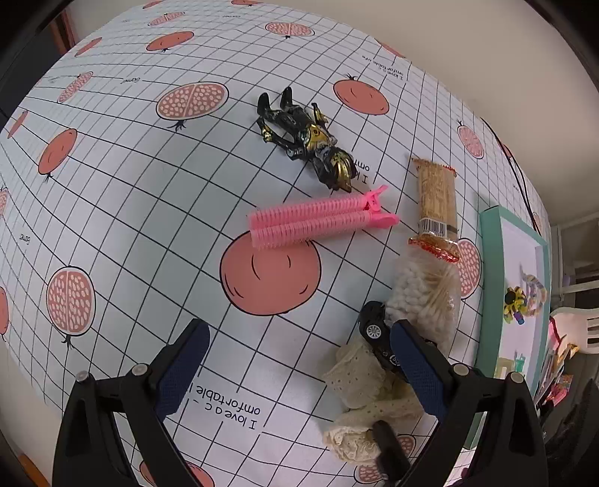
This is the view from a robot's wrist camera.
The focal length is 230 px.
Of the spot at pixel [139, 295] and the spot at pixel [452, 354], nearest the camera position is the spot at pixel [139, 295].
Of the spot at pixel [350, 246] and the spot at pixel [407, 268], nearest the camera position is the spot at pixel [407, 268].
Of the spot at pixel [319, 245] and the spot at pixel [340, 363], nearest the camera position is the spot at pixel [340, 363].
